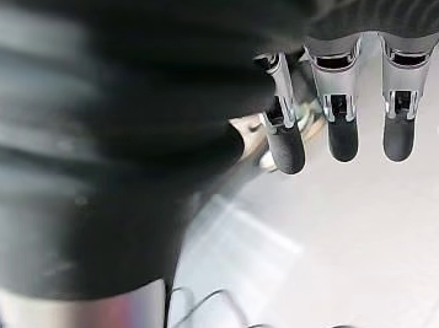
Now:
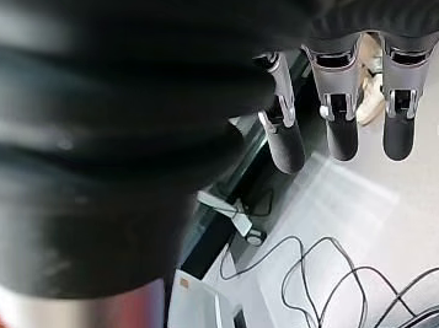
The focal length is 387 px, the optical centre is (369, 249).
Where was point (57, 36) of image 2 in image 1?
on the gripper
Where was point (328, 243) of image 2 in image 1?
[222, 297]
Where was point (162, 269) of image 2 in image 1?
on the gripper
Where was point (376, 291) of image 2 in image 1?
out of view
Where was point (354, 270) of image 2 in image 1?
out of view
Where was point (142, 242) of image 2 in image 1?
on the gripper
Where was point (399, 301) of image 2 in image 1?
out of view
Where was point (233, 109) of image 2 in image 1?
on the gripper
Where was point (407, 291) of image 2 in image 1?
out of view
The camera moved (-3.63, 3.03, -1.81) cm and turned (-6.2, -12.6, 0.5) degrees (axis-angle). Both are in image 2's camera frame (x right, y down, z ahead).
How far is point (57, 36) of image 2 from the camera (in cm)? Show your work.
Same point in image 1: it moves with the camera, so can't triangulate
Depth by eye: about 3.6 cm
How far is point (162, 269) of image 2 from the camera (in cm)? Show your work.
Same point in image 1: it moves with the camera, so can't triangulate
Depth by eye: about 6.0 cm
